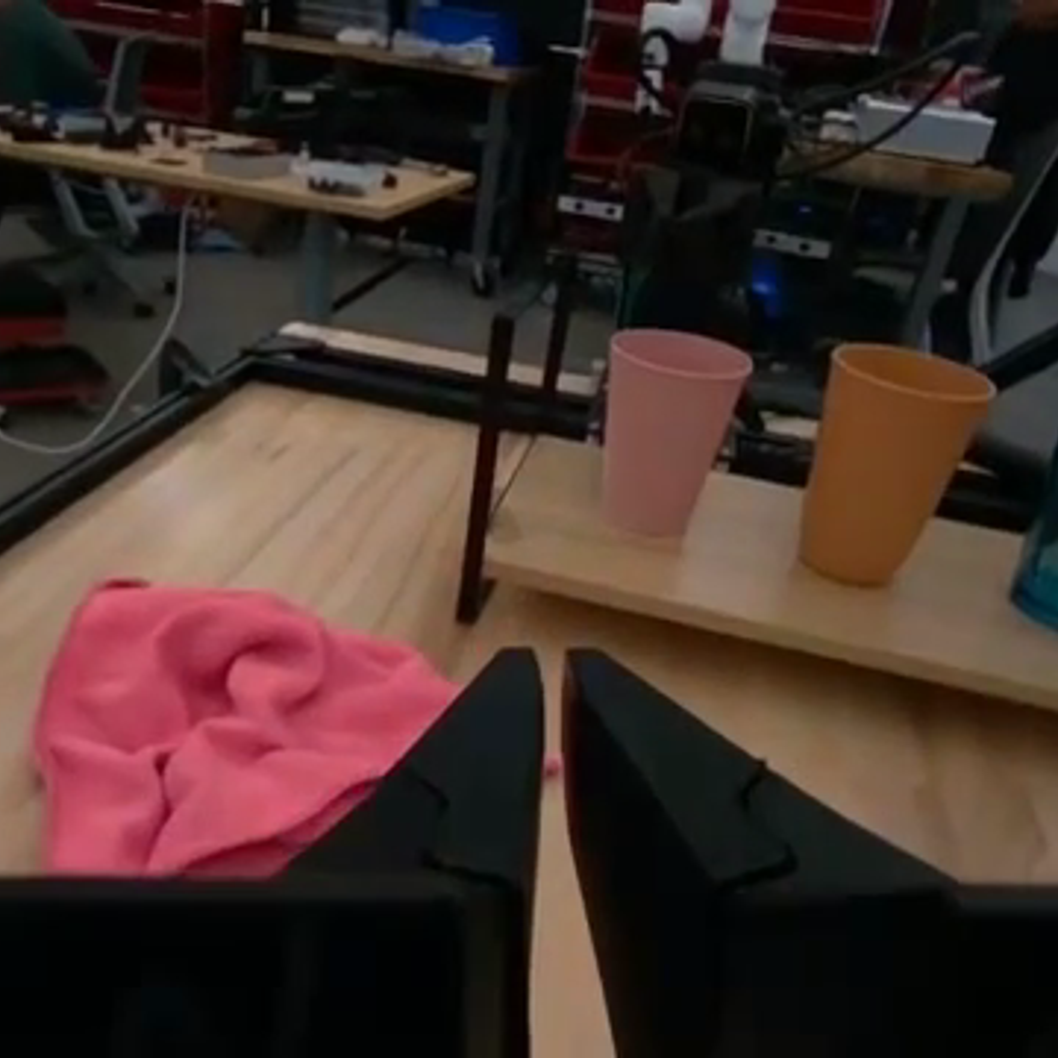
Query: To reach the pink cup located at (674, 427), does the orange cup located at (889, 459) need to go left or right, judging by the image?
[1] left
[2] right
Result: 1
Query: Considering the gripper fingers open to 100 millimeters, is the orange cup located at (889, 459) too wide to fit between them?
[1] Yes
[2] No
Result: 2
Query: Would a finger opening of 200 millimeters be too small for the pink cup located at (674, 427)?
[1] No
[2] Yes
Result: 1
